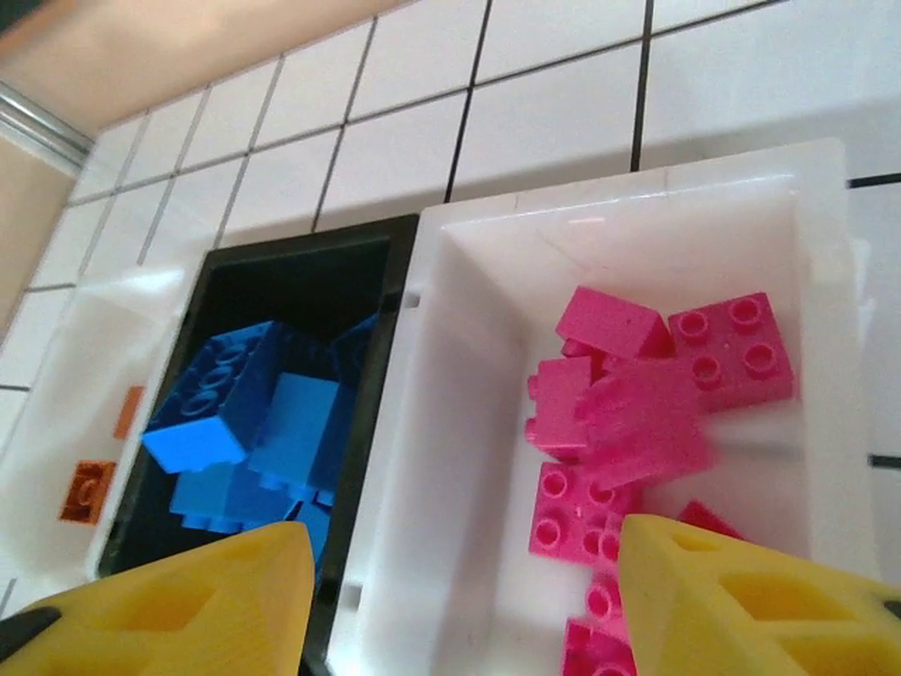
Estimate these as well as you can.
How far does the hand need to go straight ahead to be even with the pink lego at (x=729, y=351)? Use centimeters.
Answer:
It's 9.0 cm.
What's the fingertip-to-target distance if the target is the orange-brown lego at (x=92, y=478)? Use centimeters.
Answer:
28.4 cm from the fingertips.
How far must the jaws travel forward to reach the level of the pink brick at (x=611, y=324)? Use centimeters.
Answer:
Around 10.5 cm forward.
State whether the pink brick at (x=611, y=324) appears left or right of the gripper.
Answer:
Right.
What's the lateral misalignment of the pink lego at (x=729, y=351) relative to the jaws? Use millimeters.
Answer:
Looks like 87 mm to the right.
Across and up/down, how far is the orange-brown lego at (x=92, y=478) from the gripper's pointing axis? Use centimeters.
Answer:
Move the gripper 19.5 cm to the left and 12.5 cm down.
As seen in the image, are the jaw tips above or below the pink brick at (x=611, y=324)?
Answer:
The jaw tips appear below the pink brick at (x=611, y=324) in the image.
